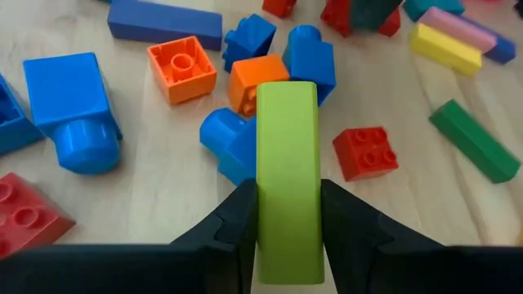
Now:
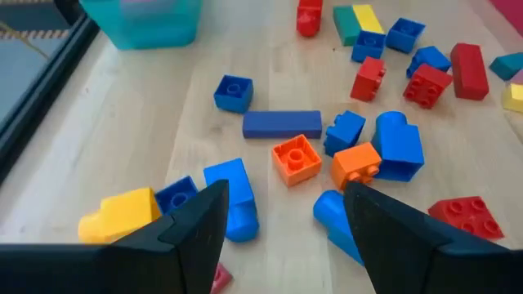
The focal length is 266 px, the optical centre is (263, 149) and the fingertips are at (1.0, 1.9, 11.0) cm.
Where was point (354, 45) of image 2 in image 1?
out of view
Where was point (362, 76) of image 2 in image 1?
out of view
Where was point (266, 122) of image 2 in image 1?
[145, 17]
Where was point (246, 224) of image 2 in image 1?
[96, 149]
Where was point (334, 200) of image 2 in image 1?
[228, 120]
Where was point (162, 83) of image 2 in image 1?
out of view
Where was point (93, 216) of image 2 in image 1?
out of view
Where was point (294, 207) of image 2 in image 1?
[178, 132]
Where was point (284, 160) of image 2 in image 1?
[165, 66]
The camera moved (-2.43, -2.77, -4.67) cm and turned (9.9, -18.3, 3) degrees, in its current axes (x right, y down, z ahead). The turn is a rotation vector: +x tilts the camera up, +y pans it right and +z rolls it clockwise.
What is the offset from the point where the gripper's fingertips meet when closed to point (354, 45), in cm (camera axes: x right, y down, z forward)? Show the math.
In image 1: out of view, so can't triangulate
Depth by eye: about 30.2 cm
Right of the camera: about 10.4 cm
Down from the camera: about -12.0 cm
Offset = (right, down, depth) - fingertips = (10.4, -12.0, 30.2) - (1.0, 1.9, 11.0) = (9.4, -13.9, 19.2) cm
Between the fingers? no
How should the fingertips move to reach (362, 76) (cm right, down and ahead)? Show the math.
In image 1: out of view, so can't triangulate
Depth by eye: about 25.8 cm
Right of the camera = (x - centre x) * depth / focal length = (362 - 263) * 25.8 / 266 = 9.6 cm
Down from the camera = (y - centre y) * depth / focal length = (76 - 149) * 25.8 / 266 = -7.1 cm
Offset = (right, down, depth) - fingertips = (9.6, -7.1, 25.8) - (1.0, 1.9, 11.0) = (8.6, -9.0, 14.8) cm
Between the fingers? no
